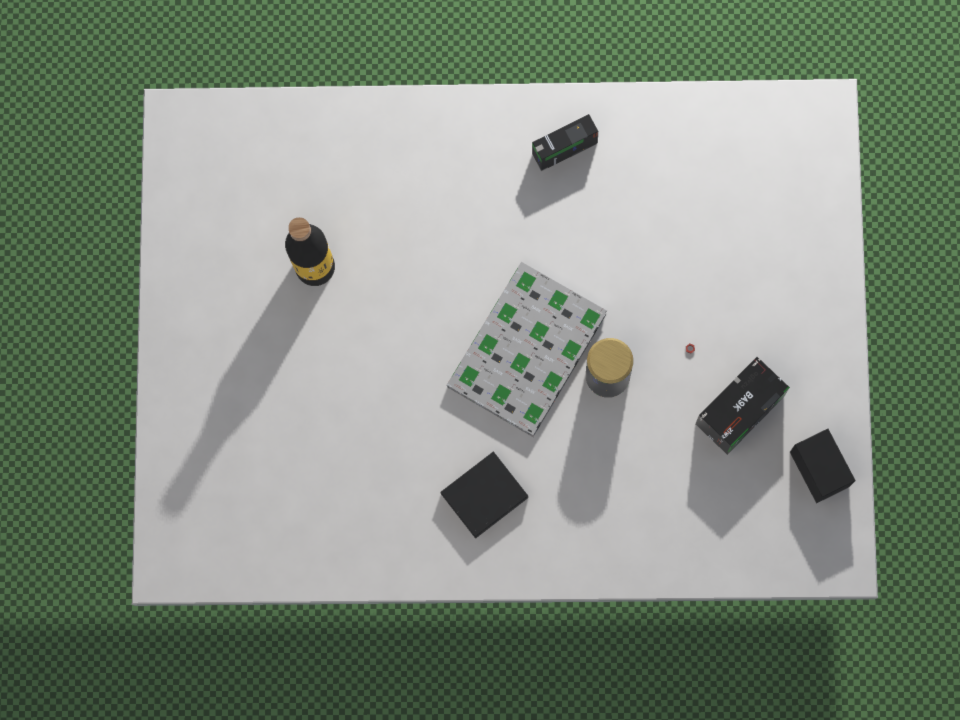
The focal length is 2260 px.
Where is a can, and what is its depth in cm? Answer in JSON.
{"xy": [609, 367], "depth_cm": 320.2}
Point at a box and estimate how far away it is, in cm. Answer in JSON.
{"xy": [484, 494], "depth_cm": 326.9}
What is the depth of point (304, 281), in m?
3.35
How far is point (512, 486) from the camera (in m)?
3.27
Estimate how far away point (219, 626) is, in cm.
409.5
